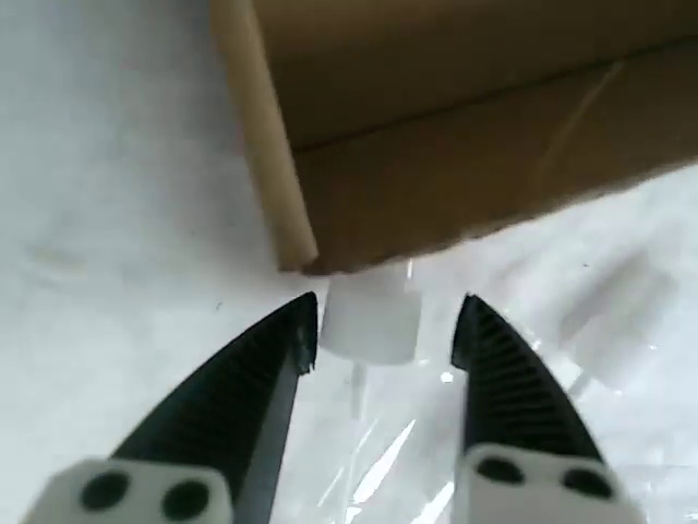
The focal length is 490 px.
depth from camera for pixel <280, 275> 13.1 centimetres or so.
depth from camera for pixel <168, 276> 12.3 centimetres or so.
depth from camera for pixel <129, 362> 12.8 centimetres or so.
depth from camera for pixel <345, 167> 11.9 centimetres or so.
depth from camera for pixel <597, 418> 18.2 centimetres or so.
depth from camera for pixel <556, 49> 12.7 centimetres or so.
